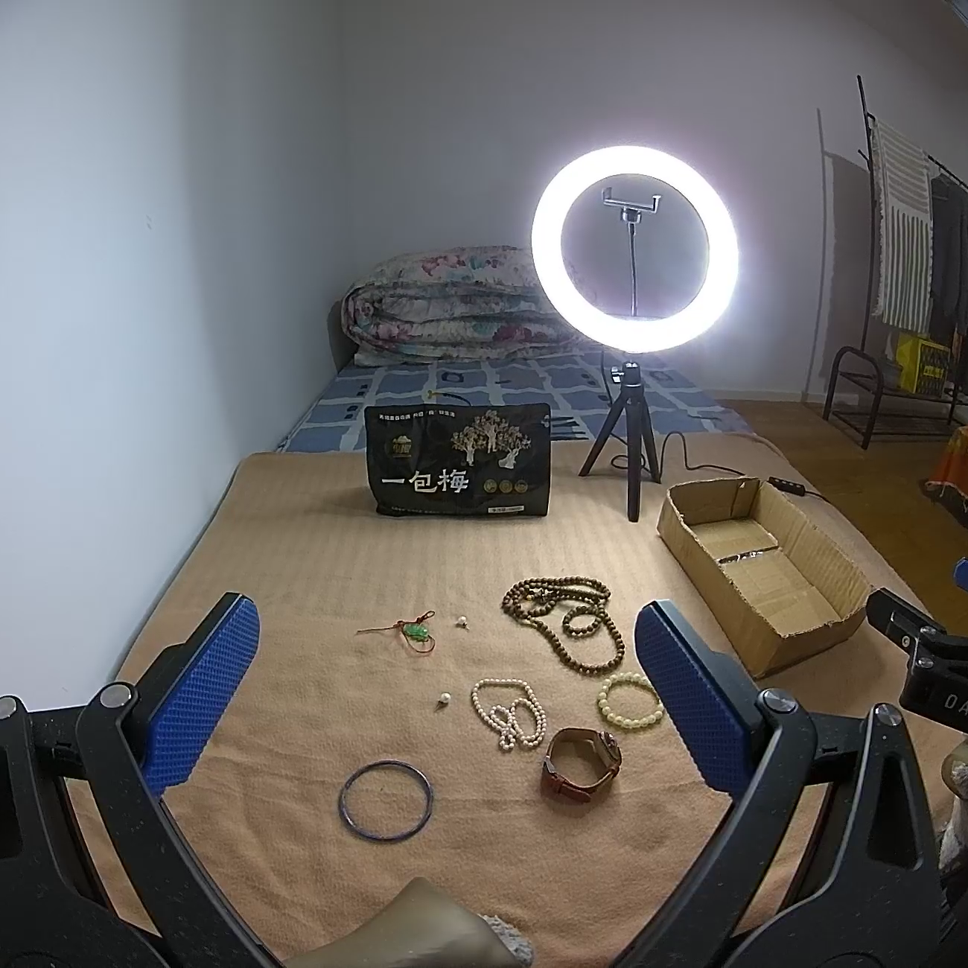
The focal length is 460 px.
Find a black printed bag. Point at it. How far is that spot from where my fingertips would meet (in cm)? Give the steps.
Where the fingertips would meet: at (441, 590), depth ≈ 13.1 cm
Black printed bag: at (460, 462), depth ≈ 58.3 cm
Forward = object depth - fingertip depth = 58.3 - 13.1 = 45.2 cm
Right of the fingertips ≈ 2.4 cm
Down from the fingertips ≈ -4.4 cm
Total distance = √(forward² + right² + down²) = √(45.2² + 2.4² + (-4.4)²) = 45.5 cm
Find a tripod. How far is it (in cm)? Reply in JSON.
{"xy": [633, 246], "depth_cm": 47.6}
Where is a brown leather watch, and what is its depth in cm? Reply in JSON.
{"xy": [581, 764], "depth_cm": 28.9}
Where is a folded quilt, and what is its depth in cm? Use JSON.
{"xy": [464, 306], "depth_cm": 125.3}
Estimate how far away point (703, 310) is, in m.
0.48
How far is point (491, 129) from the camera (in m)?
1.33
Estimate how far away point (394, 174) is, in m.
1.43
